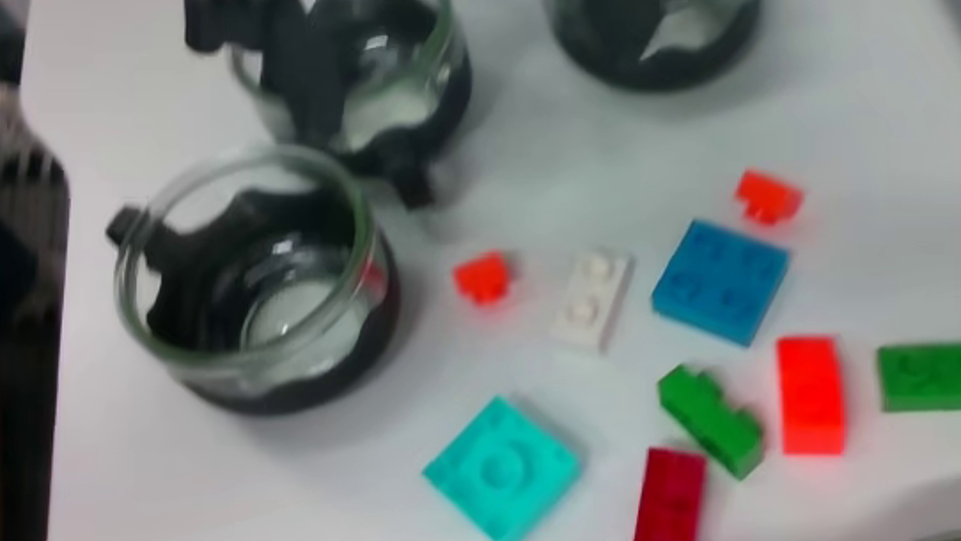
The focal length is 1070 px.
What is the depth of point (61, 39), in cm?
43.9
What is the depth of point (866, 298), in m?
0.31
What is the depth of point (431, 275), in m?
0.34
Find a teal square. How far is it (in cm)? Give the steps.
Location: (504, 470)
Edges: (463, 514), (543, 430)
Span in the image = √((543 − 463)² + (514 − 430)²) = 116 px
Actual span ≈ 3.1 cm
Distance = focal length × actual span / span in the image = 1070 × 3.1 / 116 = 28.6 cm
